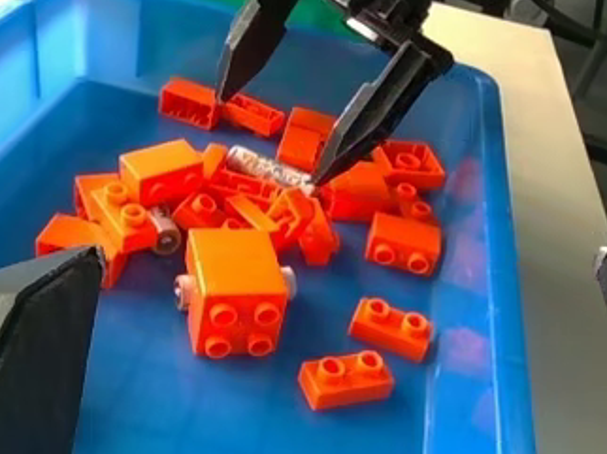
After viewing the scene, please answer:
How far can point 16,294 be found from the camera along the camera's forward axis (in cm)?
7.7

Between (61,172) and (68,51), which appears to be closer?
(61,172)

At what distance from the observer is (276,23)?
35.4 centimetres

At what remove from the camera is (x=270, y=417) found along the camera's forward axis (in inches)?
9.92

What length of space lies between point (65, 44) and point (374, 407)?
252mm

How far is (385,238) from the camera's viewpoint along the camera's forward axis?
0.32 metres

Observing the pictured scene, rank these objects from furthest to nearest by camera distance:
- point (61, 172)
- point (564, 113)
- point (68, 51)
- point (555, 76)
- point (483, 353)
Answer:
point (555, 76) > point (564, 113) > point (68, 51) > point (61, 172) > point (483, 353)

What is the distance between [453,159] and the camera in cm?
37.0

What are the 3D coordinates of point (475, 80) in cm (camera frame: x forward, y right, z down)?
(37.3, 8.6, -7.3)

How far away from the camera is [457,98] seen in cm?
38.5

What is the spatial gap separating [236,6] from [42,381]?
34.3cm

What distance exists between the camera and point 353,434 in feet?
0.83

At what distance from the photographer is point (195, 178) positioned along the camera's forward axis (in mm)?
316

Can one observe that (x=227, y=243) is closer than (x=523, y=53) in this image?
Yes

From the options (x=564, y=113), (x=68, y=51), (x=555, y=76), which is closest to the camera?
(x=68, y=51)

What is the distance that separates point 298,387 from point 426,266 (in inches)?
3.36

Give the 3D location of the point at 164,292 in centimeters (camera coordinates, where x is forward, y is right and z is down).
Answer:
(28.8, -5.3, 2.6)

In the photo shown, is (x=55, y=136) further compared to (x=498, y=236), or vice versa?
(x=55, y=136)

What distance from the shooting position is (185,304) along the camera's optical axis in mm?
273

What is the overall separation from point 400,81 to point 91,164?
5.79 inches

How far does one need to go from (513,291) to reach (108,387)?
13.6 centimetres

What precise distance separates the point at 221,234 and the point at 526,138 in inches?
10.64

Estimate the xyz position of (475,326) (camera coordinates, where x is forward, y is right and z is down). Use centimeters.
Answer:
(23.7, 5.4, 3.2)
